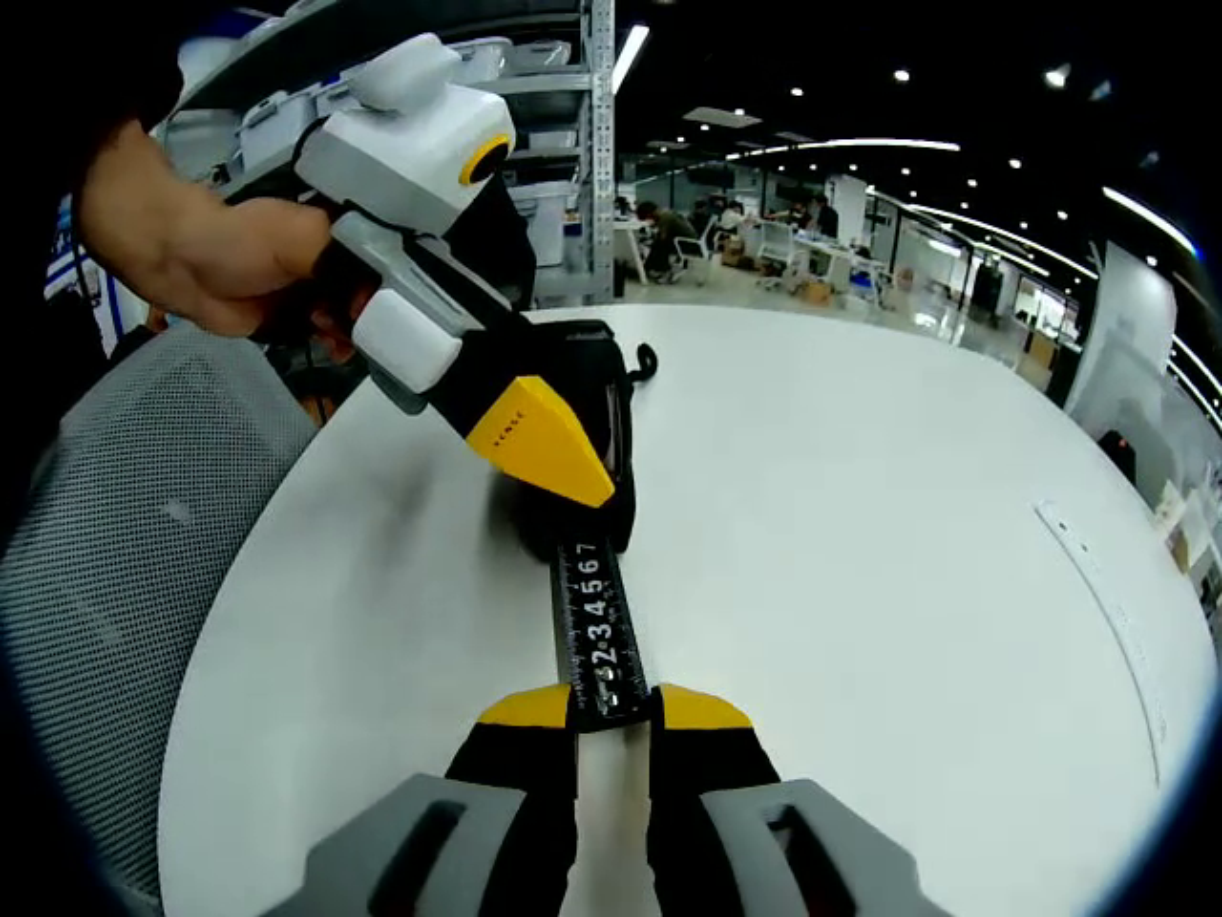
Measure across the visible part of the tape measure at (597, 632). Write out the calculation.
Real size ≈ 2.4 cm
Opposite edges: (561, 638), (633, 628)
Size in pixels = √((633 - 561)² + (638 - 628)²) = 73 px
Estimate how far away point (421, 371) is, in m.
0.112
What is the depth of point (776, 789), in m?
0.051
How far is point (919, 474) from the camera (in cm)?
23.0
